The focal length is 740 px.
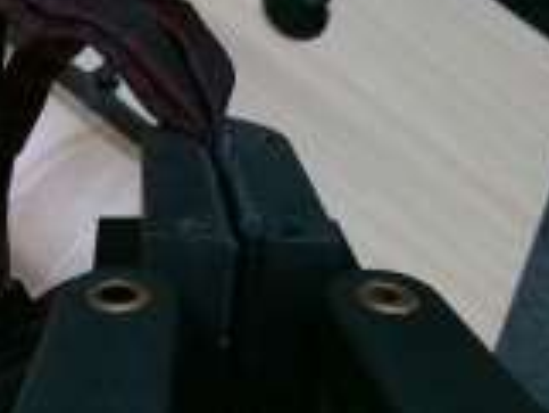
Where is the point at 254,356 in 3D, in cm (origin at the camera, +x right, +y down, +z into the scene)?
(-0.3, 1.6, 8.3)

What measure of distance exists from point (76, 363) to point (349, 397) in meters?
0.025

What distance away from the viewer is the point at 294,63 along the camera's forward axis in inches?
15.05

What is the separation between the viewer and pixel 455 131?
411 mm

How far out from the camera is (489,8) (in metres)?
0.462

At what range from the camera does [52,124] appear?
0.302 m

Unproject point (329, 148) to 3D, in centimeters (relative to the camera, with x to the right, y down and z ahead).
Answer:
(2.5, -2.9, 37.1)

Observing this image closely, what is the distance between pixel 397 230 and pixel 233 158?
28.0cm

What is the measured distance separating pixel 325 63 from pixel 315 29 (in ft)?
0.839

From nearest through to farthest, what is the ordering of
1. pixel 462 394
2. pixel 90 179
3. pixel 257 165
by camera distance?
1. pixel 462 394
2. pixel 257 165
3. pixel 90 179

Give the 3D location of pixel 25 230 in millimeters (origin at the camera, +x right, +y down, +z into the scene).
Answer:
(-98, 10, 283)

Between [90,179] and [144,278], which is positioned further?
[90,179]

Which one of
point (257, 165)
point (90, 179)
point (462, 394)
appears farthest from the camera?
point (90, 179)

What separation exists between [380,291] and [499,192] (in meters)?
0.346

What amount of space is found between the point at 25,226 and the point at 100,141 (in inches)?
2.00

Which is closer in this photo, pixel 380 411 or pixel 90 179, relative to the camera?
pixel 380 411

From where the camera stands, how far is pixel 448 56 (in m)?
0.431

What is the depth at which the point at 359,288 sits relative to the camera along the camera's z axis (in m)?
0.077

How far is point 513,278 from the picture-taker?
1.279 ft

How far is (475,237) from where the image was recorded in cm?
39.0

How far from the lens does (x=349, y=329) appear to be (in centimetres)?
7.1

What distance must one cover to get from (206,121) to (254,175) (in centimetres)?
1.7
